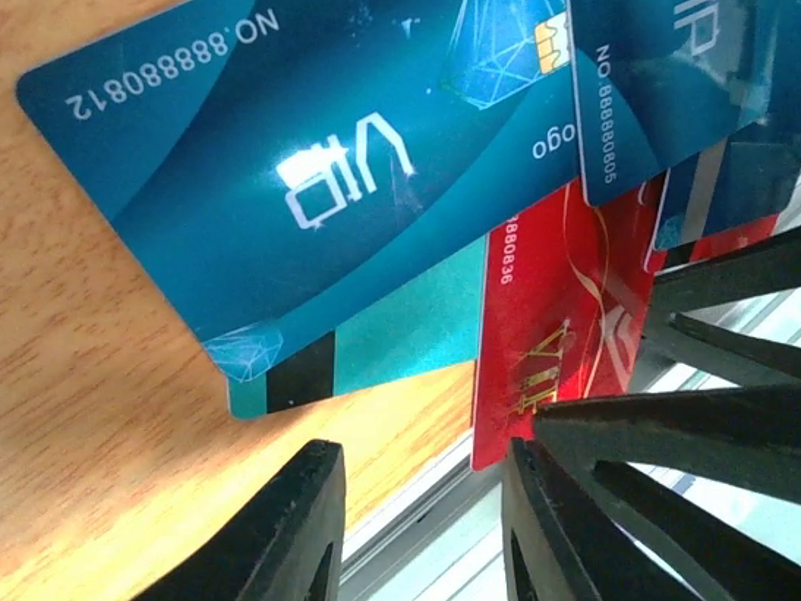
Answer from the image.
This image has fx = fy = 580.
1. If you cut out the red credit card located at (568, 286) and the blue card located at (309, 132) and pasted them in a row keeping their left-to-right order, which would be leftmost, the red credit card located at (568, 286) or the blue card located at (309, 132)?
The blue card.
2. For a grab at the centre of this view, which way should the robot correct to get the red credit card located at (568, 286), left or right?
Right.
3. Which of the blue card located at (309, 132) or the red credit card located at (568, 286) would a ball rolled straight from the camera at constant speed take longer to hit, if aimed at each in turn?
The red credit card.
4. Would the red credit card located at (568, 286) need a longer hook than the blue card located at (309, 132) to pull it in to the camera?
Yes.
